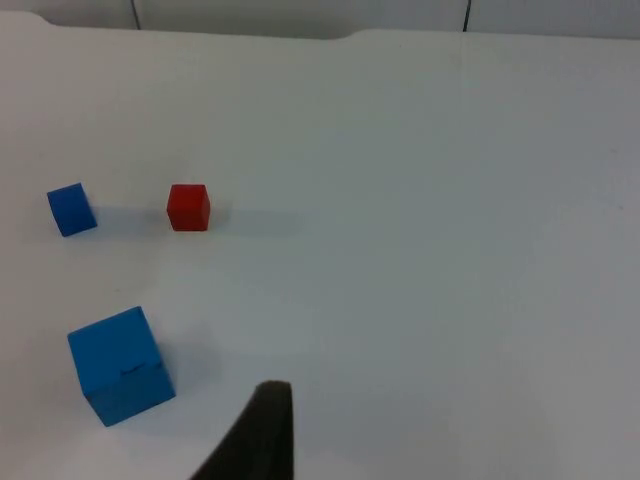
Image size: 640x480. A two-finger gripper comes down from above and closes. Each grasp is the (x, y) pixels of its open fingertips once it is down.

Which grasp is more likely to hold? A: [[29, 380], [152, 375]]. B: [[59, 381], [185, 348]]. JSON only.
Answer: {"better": "B", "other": "finger_hits_object"}

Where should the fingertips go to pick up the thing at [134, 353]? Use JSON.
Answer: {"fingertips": [[72, 394], [176, 350]]}

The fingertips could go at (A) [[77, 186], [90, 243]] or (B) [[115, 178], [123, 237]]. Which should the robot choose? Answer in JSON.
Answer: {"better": "A", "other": "misses"}

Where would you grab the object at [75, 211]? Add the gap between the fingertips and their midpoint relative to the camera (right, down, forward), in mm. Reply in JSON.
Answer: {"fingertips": [[45, 225], [105, 207]], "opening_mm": 51, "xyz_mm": [-208, -35, 526]}

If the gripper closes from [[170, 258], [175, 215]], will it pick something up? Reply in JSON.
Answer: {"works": false, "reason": "finger_hits_object"}

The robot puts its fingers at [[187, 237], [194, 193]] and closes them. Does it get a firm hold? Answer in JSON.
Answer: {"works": true}

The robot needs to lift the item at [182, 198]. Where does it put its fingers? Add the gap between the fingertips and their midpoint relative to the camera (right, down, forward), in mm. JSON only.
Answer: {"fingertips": [[161, 214], [221, 214]], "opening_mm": 51, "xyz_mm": [-110, -37, 526]}

